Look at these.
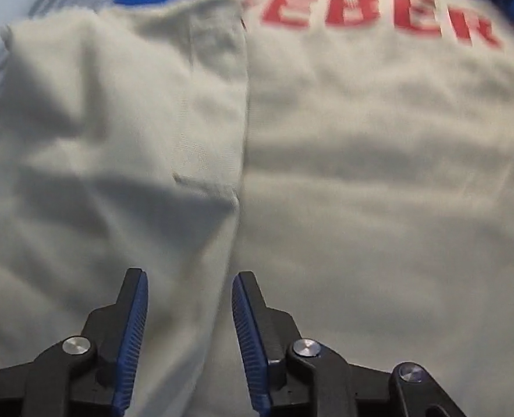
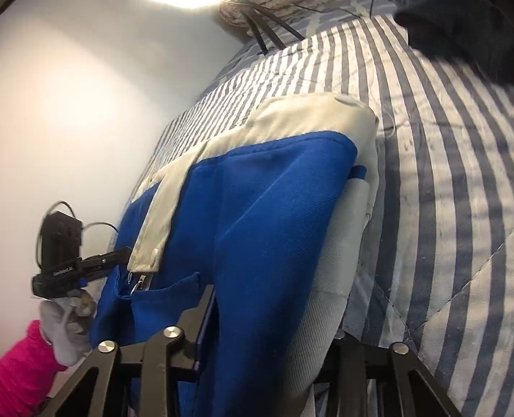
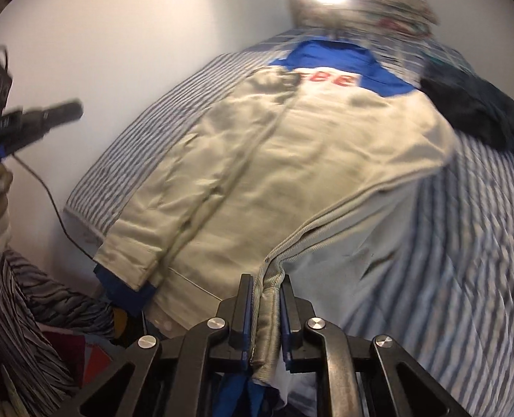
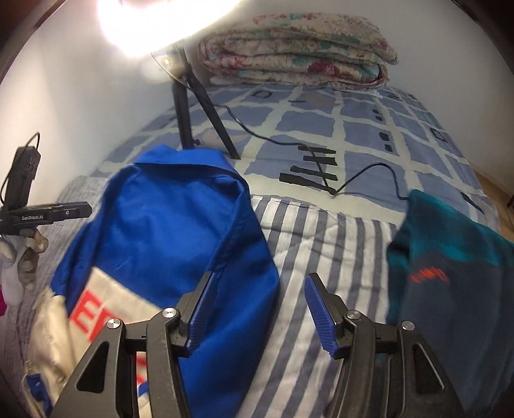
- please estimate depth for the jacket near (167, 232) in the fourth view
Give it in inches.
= 7.7
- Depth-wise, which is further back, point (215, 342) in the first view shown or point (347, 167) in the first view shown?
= point (347, 167) in the first view shown
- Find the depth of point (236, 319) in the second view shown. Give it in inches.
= 3.1
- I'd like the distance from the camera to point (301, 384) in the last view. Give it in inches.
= 4.5
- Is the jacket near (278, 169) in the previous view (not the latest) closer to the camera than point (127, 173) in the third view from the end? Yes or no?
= yes
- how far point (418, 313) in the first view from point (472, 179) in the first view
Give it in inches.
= 3.3
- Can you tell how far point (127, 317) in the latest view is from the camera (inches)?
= 5.8
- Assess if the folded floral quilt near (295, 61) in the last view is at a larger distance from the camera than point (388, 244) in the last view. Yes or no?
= yes
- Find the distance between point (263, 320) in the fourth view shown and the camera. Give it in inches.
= 5.5
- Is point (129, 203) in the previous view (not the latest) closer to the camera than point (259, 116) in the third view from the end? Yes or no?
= no
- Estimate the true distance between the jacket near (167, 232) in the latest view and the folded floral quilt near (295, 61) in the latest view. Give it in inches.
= 27.4
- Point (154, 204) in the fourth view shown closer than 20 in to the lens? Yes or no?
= yes
